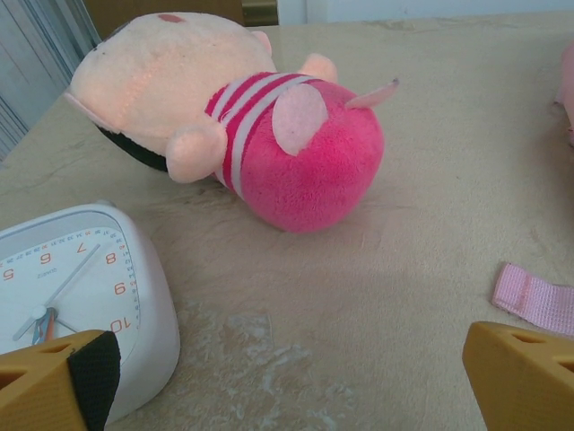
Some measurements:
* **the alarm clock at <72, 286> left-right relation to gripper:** Left.
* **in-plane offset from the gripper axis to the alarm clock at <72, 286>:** 9.1 cm left; 2.1 cm down.
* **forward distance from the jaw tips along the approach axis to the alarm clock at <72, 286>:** 4.8 cm.
